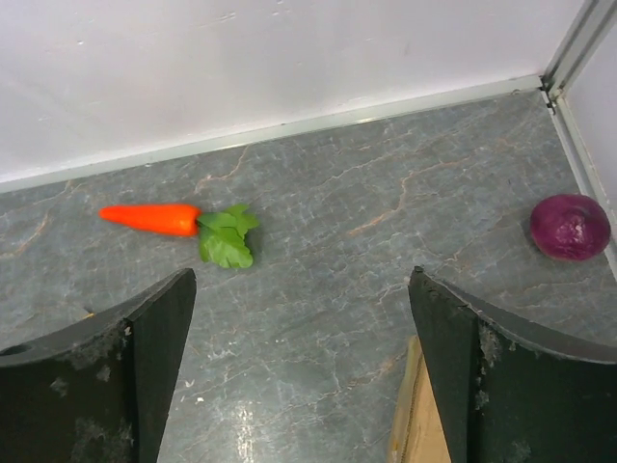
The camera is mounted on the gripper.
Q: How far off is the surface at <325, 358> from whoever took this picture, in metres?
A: 0.450 metres
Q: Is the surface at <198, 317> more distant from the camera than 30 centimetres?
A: yes
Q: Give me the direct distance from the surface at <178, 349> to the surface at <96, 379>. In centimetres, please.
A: 5.3 centimetres
